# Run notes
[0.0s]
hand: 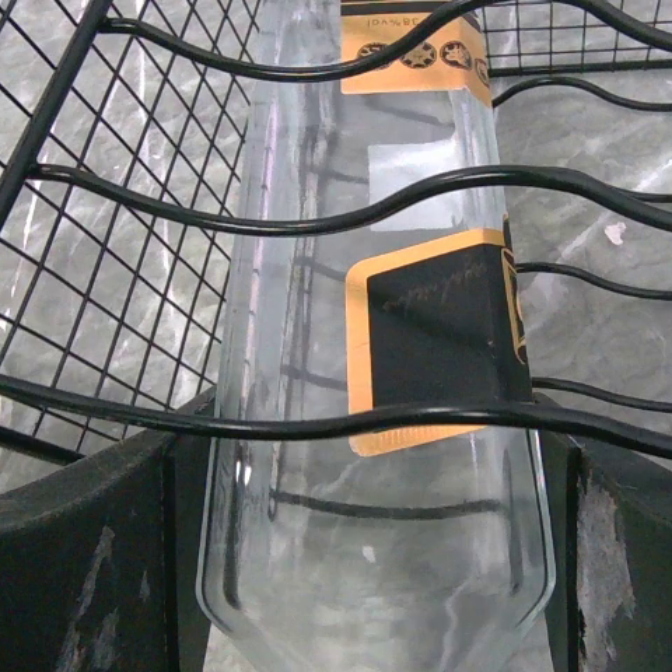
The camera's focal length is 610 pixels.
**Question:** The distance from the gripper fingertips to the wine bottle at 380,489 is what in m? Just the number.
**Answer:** 0.033

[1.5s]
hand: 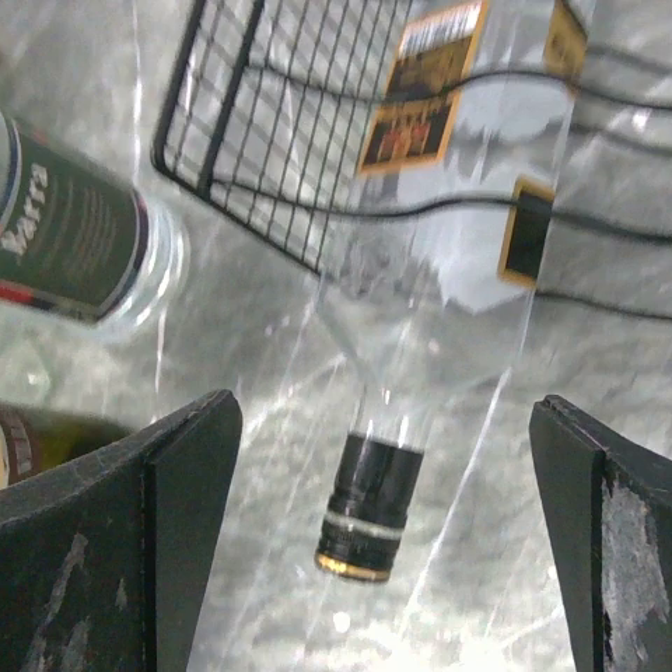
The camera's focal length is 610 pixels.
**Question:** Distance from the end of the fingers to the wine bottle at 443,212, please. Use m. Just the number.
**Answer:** 0.093

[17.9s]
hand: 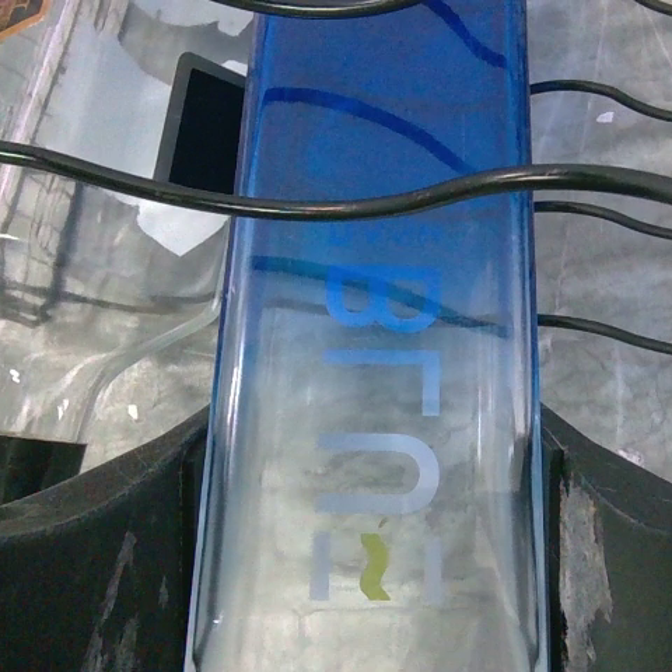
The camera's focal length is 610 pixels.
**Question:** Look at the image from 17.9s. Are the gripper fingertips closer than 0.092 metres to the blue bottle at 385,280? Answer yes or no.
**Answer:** Yes

